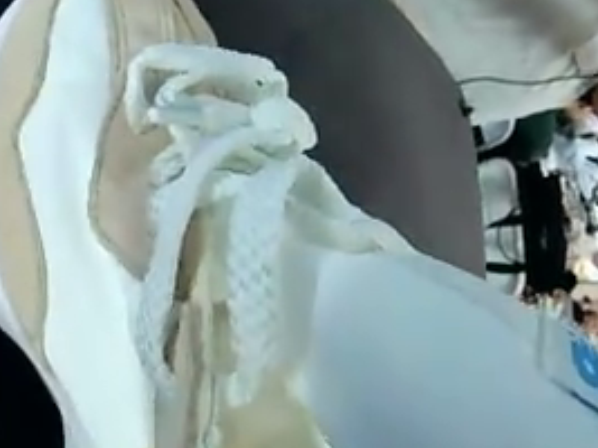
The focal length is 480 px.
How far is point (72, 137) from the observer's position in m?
0.105

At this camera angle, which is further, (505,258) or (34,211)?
(505,258)

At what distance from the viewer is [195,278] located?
0.086m

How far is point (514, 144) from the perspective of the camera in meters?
1.530

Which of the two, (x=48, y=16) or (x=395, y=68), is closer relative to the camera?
(x=48, y=16)

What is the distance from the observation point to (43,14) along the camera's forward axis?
10.8cm

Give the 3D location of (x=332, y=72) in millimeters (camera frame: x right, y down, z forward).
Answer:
(32, -123, 376)

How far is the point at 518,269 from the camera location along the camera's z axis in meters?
1.224

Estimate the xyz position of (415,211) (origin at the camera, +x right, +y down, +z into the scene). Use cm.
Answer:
(12.4, -1.4, 49.3)

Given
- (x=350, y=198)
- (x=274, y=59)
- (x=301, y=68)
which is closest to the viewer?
(x=274, y=59)

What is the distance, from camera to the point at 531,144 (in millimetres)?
1509

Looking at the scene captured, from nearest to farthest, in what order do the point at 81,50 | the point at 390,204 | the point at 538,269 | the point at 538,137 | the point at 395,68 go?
the point at 81,50 < the point at 390,204 < the point at 395,68 < the point at 538,269 < the point at 538,137

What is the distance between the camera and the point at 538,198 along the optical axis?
48.00 inches

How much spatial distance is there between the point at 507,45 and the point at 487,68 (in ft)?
0.190

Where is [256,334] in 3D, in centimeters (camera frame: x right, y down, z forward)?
(-0.8, 2.1, 8.8)

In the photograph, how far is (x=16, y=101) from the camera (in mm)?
103

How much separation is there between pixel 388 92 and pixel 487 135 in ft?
4.094

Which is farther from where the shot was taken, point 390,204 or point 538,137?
point 538,137

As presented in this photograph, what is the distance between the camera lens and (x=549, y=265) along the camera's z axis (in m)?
1.210

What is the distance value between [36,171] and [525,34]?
0.823 metres

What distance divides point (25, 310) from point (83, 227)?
0.027m

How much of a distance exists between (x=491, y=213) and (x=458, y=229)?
0.742 m

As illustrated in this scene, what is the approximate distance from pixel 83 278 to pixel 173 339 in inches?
1.44
